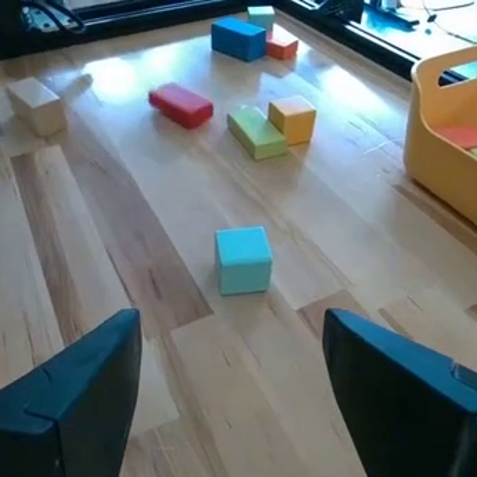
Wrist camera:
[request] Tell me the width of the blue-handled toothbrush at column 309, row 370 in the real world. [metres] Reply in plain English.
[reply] I don't see any blue-handled toothbrush in this image.
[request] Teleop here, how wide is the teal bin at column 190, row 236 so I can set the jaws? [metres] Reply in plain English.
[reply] I don't see the teal bin anywhere in the frame.
